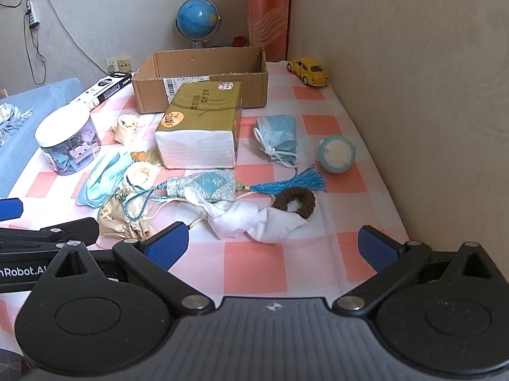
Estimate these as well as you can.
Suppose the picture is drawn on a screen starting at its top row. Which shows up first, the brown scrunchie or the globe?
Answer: the globe
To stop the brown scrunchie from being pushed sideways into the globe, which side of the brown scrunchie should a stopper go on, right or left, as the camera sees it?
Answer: left
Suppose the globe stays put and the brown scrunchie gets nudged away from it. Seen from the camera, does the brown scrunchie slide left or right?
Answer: right
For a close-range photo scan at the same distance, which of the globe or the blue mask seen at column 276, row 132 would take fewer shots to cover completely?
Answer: the blue mask
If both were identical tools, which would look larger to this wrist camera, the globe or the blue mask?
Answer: the blue mask
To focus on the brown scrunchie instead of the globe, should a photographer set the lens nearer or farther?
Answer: nearer
